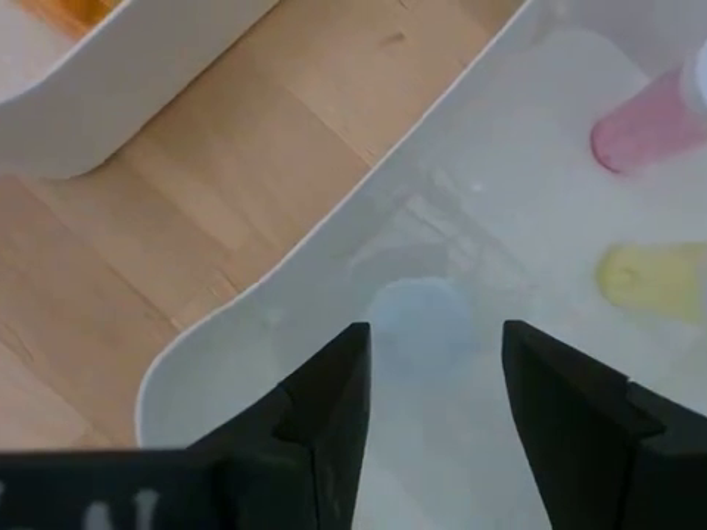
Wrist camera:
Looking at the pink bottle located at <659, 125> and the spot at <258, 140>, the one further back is the spot at <258, 140>.
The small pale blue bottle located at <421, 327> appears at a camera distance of 17.5 cm.
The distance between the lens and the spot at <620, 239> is 16.7 cm.
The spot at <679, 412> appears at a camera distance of 6.2 cm.
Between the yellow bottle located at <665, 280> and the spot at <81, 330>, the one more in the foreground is the yellow bottle located at <665, 280>.
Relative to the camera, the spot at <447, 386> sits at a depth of 17.6 cm.
